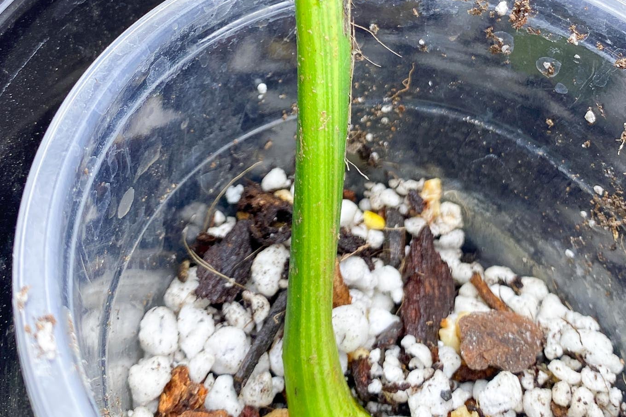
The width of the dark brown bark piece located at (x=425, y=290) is 0.8cm.
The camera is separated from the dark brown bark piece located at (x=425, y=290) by 17.9cm.
